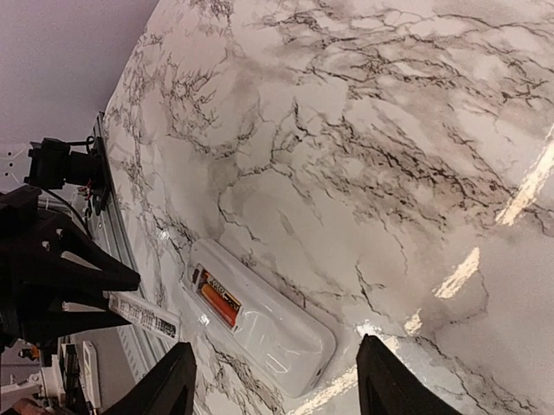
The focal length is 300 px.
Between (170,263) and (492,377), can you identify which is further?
(170,263)

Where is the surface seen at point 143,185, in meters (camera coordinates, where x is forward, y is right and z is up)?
(0.348, -0.157, 0.025)

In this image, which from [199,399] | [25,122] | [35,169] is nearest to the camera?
[199,399]

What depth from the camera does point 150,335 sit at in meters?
0.297

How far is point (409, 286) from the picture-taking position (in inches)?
5.01

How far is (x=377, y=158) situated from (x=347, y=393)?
12.9 centimetres

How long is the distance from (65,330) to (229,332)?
10.9 centimetres

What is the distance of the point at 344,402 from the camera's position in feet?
0.450

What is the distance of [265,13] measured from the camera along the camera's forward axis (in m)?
0.231

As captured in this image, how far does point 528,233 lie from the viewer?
92 millimetres

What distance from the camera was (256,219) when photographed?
0.203 metres

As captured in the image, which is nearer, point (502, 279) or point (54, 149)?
point (502, 279)

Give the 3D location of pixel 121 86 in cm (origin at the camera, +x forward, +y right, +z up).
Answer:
(52.0, -30.0, 24.0)

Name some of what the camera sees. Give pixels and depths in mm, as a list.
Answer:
- remote control [277,333]: 151 mm

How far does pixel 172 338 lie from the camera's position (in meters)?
0.160

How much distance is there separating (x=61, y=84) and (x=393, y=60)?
707 millimetres

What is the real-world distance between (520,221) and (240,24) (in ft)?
0.915

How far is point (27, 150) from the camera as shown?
37.2cm
